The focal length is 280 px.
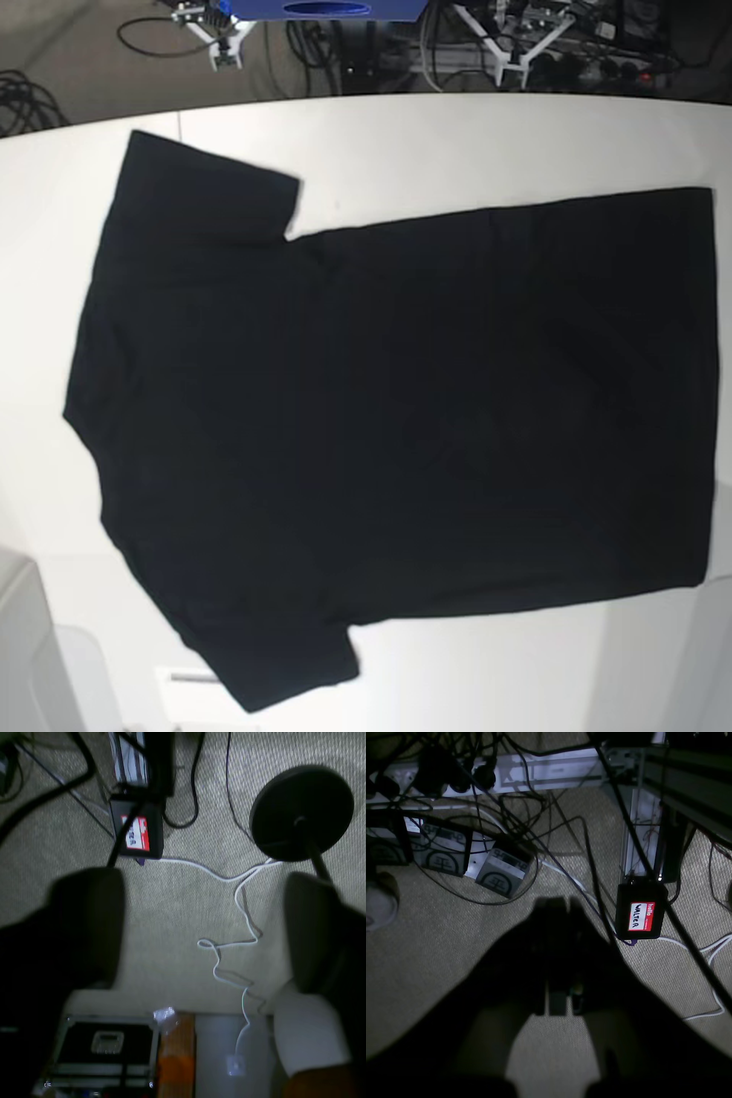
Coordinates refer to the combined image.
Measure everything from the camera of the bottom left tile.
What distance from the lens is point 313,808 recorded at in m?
0.601

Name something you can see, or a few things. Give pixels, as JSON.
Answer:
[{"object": "white cable", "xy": [233, 945]}]

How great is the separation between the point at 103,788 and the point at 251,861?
41.0 cm

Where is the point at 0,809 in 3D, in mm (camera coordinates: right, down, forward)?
(-432, -250, 689)

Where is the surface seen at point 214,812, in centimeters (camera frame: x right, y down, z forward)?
(7.7, -24.3, 65.7)

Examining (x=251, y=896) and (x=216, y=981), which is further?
(x=216, y=981)

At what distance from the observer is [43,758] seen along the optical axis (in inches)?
23.34

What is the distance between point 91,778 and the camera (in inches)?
24.32

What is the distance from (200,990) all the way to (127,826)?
1009 mm

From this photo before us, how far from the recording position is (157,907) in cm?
92.8

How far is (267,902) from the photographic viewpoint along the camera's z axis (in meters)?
0.882

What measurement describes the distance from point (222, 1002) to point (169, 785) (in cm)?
120.4

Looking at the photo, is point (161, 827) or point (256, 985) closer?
point (161, 827)

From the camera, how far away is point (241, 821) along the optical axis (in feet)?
2.191

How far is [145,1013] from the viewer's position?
164.9 centimetres

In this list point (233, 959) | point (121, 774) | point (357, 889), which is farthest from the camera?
point (233, 959)

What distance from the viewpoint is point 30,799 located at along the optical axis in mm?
666

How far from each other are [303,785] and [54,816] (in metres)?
0.578
